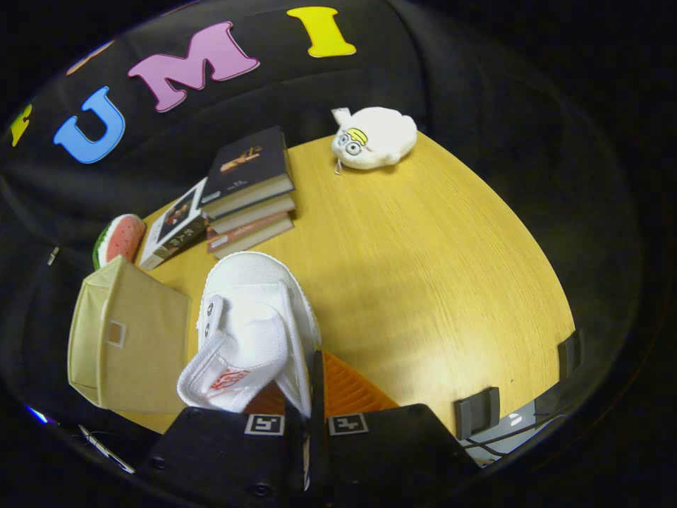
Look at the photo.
Query: Which has more distance from the camera: pixel x=444, y=398 or pixel x=401, y=180? Tell me briefly.
Result: pixel x=401, y=180
Query: Looking at this photo, what's the depth of pixel x=258, y=422? Tell me briefly.
Result: Looks like 5.6 cm.
Query: Need depth of pixel x=205, y=192 from the camera. Tell me briefly.
Result: Approximately 34.0 cm.
Query: what is distance between pixel x=217, y=124 and pixel x=205, y=192
Tell me briefly.
Result: I get 42.6 cm.
Query: What's the z-distance of pixel x=438, y=414 from the camera? Tell me briefly.
Result: Looks like 18.5 cm.
Query: Please report the distance between the lens and pixel x=217, y=124. Tell me briefly.
Result: Close to 54.2 cm.
Query: Measure the straight-line distance from pixel x=258, y=422 to pixel x=443, y=255. Tell me briefly.
Result: Somewhere around 31.7 cm.
